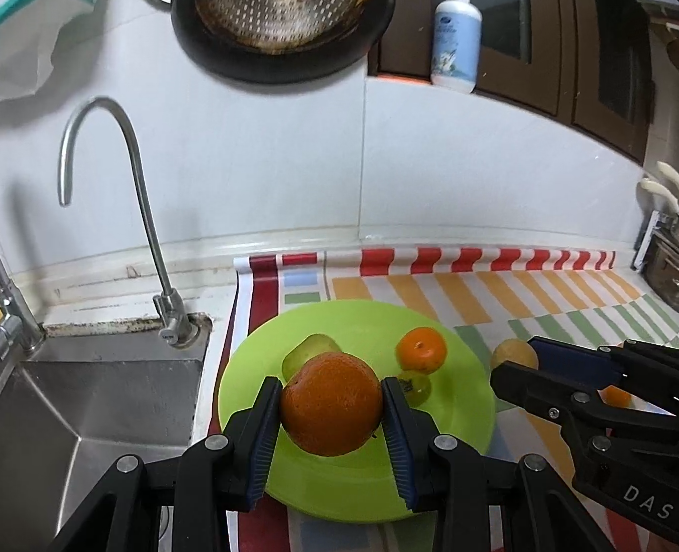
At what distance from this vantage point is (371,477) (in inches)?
6.67

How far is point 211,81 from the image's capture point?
0.864 ft

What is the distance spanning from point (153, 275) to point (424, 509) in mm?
406

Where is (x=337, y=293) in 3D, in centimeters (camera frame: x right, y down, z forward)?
(-0.2, 2.0, 36.8)

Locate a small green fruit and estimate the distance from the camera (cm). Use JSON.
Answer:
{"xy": [415, 386], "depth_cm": 21.7}

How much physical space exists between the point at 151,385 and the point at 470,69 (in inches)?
20.52

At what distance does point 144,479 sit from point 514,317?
39.0cm

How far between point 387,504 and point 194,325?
27.8 cm

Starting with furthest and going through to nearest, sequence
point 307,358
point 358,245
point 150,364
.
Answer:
point 358,245 → point 150,364 → point 307,358

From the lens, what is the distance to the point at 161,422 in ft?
0.722

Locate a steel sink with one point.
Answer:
[59, 417]

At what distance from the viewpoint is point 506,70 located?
0.352m

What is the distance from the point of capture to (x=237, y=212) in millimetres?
352

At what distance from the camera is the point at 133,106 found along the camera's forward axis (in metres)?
0.253

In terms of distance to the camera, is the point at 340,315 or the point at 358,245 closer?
the point at 340,315

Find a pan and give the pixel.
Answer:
(284, 17)

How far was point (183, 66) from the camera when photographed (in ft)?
0.803

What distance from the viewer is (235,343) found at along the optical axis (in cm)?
29.2

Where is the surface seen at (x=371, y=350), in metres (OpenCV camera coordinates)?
(0.030, 0.069, 0.280)

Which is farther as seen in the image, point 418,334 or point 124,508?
point 418,334

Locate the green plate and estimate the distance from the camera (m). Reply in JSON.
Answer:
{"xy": [464, 407], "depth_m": 0.215}
